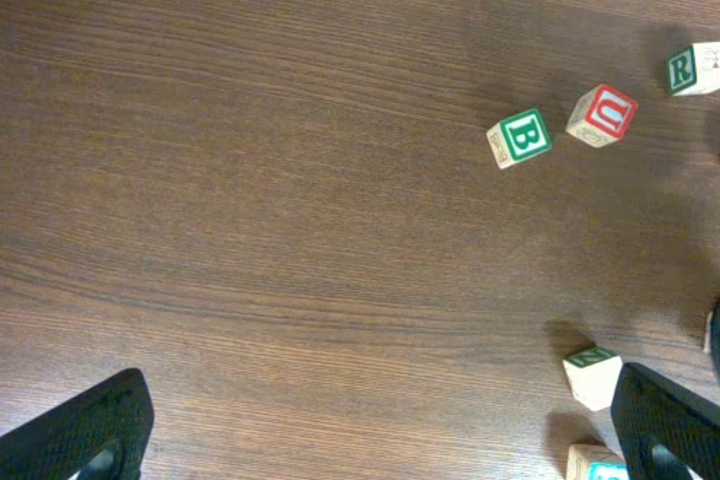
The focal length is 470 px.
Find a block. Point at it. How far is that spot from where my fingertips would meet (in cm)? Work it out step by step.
Where the fingertips would meet: at (380, 392), depth: about 9.5 cm
Block: at (606, 108), depth: about 32.2 cm
Forward = object depth - fingertip depth = 32.2 - 9.5 = 22.7 cm
Right of the fingertips: about 15.2 cm
Down from the fingertips: about -11.5 cm
Total distance = sqrt(forward^2 + right^2 + down^2) = sqrt(22.7^2 + 15.2^2 + (-11.5)^2) = 29.6 cm
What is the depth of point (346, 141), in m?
0.342
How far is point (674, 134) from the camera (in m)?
0.358
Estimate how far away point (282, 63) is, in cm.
34.2
